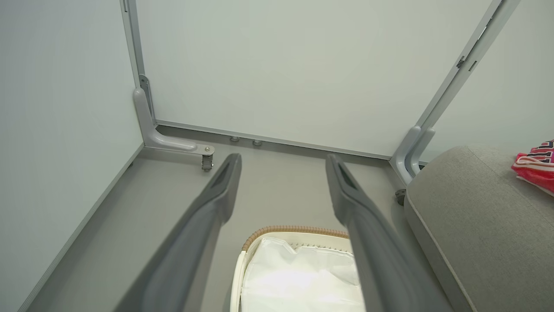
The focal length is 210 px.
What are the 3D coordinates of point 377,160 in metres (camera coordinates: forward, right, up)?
(0.997, 0.478, 0.019)

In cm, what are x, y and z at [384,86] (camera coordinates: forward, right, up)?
(71.0, 36.5, 26.9)

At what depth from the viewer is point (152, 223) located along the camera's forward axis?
0.560m

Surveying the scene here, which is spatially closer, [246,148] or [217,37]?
[217,37]

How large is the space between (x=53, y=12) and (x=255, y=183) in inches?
23.99

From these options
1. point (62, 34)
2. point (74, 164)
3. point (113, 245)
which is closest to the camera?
point (62, 34)

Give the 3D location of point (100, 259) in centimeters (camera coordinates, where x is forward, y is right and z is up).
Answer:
(46.6, -41.4, -22.1)

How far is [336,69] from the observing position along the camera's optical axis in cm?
67.5

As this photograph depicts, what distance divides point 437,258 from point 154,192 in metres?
0.824

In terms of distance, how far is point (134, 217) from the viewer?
56.4 centimetres

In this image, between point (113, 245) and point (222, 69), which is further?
point (222, 69)

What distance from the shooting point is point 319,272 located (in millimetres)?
493

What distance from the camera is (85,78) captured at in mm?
387

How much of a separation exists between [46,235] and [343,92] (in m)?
0.827

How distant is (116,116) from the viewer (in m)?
0.505

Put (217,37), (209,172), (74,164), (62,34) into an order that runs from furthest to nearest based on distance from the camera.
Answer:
1. (209,172)
2. (217,37)
3. (74,164)
4. (62,34)

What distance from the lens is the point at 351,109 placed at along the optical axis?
765 millimetres

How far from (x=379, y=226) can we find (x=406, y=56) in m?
0.777

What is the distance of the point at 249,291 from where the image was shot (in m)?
0.424

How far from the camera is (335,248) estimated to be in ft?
1.622

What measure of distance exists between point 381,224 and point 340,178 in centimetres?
2.8

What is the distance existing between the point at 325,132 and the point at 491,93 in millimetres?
619
